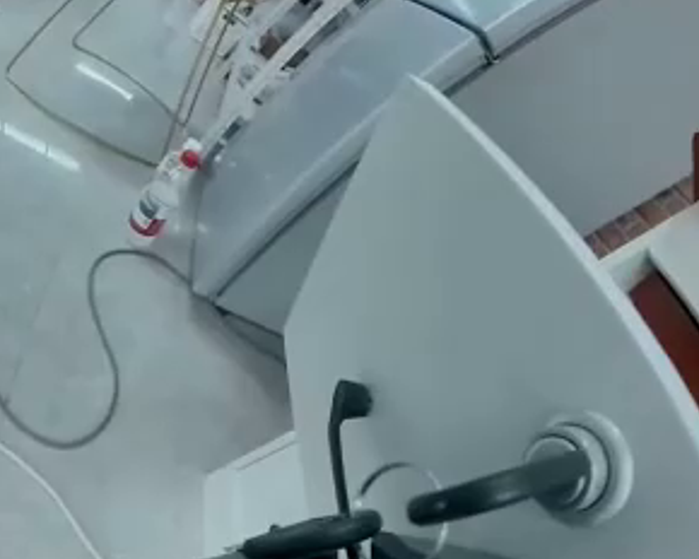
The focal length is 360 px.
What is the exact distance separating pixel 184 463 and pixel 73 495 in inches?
7.08

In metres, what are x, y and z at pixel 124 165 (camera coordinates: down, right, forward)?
(-0.293, -0.533, 0.803)

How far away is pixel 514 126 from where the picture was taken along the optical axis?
1.827 feet

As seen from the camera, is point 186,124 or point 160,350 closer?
point 160,350

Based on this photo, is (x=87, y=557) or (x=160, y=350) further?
(x=160, y=350)

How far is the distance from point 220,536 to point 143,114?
1110mm

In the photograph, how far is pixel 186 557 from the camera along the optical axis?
15.58 inches

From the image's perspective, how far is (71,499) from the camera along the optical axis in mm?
340

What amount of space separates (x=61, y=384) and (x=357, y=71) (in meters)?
0.690

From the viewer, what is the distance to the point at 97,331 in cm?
52.5

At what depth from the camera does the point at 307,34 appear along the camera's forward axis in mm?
865

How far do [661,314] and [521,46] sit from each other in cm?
41.9

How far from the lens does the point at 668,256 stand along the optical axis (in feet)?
0.776

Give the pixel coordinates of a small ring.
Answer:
[401,516]

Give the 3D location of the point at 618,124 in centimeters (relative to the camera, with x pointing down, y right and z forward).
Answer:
(-29.7, 47.1, 56.5)

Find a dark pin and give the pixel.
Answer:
(492, 480)

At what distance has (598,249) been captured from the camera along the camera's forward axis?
80.4 centimetres

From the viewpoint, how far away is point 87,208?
649mm

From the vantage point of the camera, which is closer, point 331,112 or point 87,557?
point 87,557
